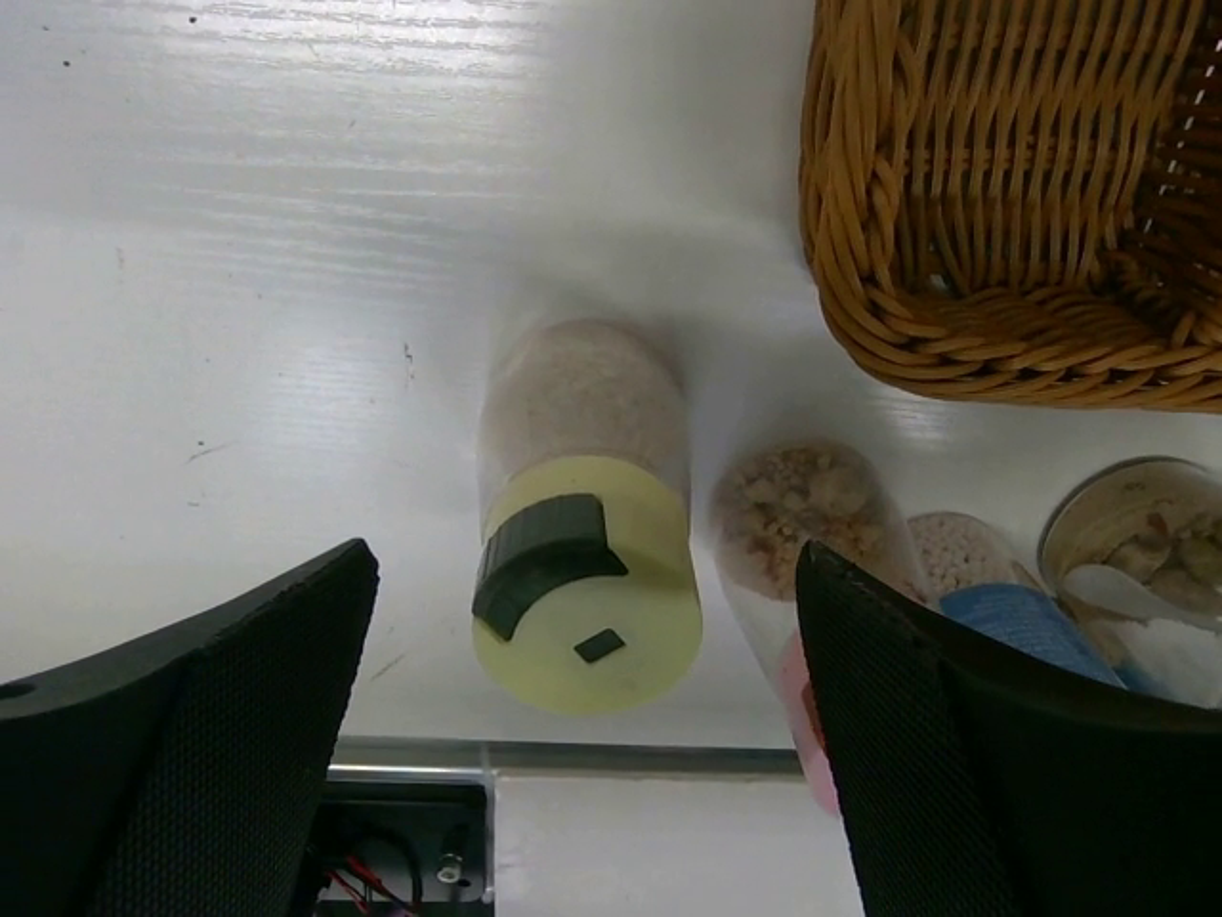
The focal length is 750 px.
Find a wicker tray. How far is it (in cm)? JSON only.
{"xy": [1012, 157], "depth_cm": 20.2}
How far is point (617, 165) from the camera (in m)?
0.206
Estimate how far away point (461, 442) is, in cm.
24.6
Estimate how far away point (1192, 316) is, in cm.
18.0
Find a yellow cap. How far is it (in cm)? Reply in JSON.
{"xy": [587, 625], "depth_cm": 14.8}
